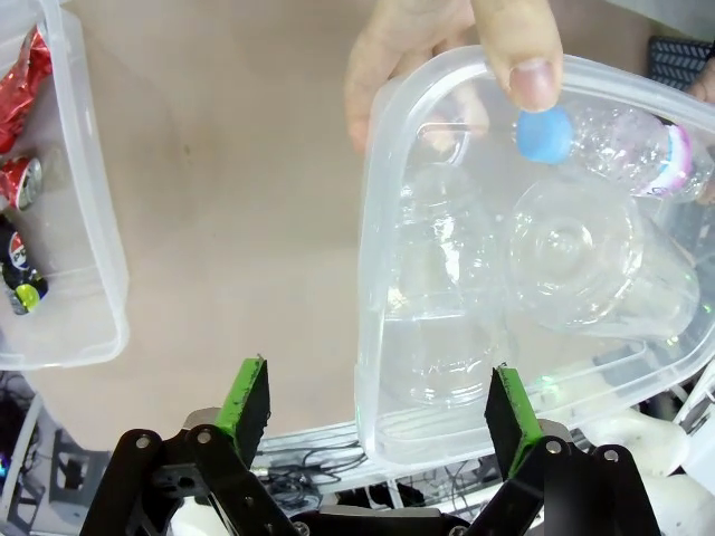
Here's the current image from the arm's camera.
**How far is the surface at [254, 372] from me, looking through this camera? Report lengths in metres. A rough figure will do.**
0.13 meters

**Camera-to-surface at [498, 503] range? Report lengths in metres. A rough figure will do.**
0.08 meters

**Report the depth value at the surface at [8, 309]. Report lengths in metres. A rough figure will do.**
0.37 meters

